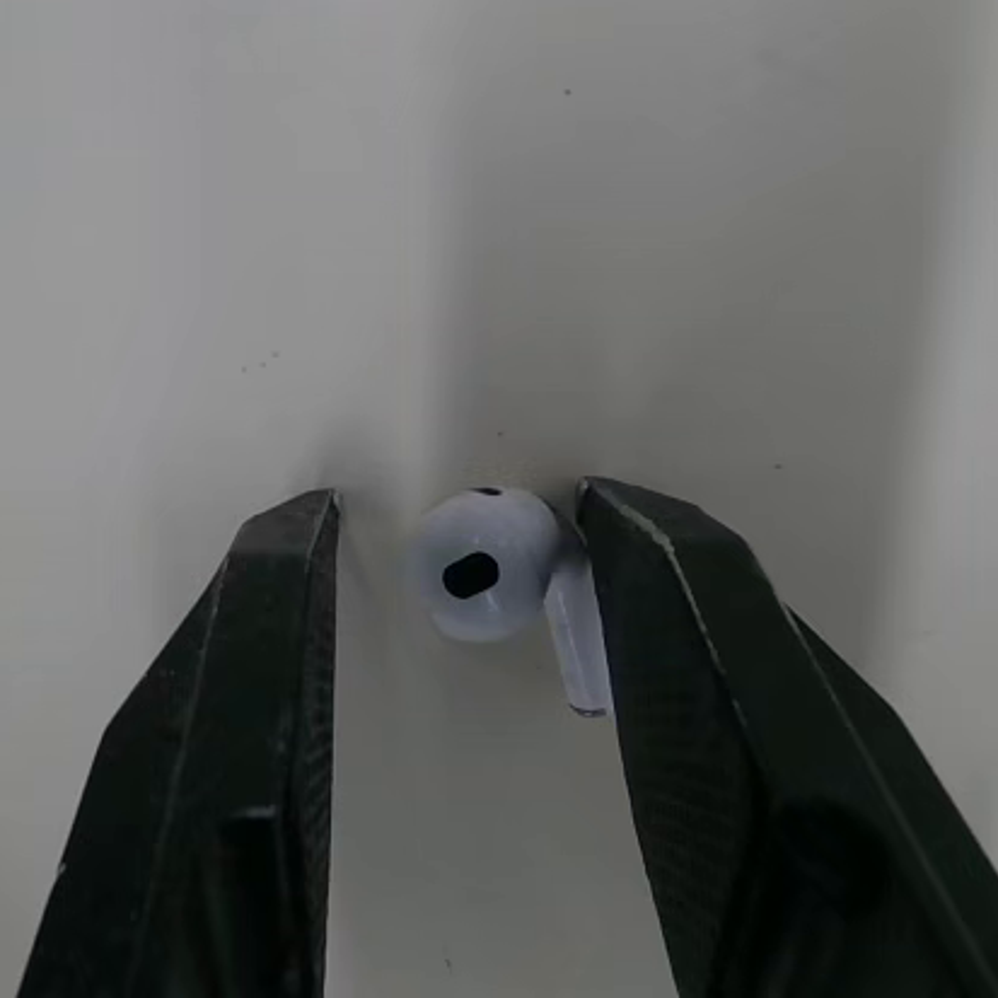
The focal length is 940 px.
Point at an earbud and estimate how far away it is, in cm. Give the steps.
Position in the image: (496, 561)
Endpoints: (501, 640), (568, 525)
Span in pixels = √((568 − 501)² + (640 − 525)²) = 133 px
Physical span ≈ 1.4 cm
Depth = focal length × physical span ÷ span in pixels = 940 × 1.4 ÷ 133 = 9.9 cm
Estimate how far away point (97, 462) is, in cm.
10.5
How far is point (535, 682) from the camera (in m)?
0.105
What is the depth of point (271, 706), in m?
0.065
